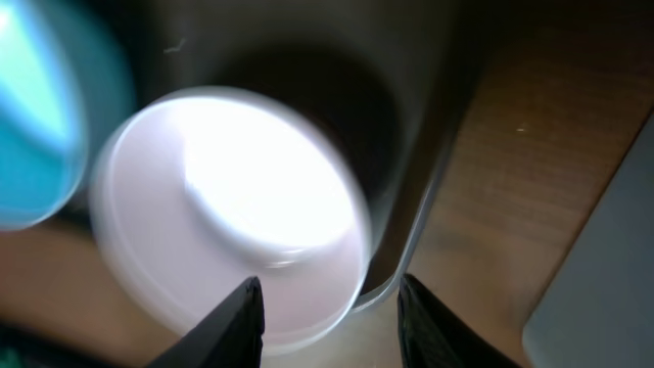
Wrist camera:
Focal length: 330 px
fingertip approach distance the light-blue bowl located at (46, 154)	10 cm
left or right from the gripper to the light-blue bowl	Left
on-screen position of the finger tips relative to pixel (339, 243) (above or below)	Below
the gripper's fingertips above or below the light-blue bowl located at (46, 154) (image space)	Below
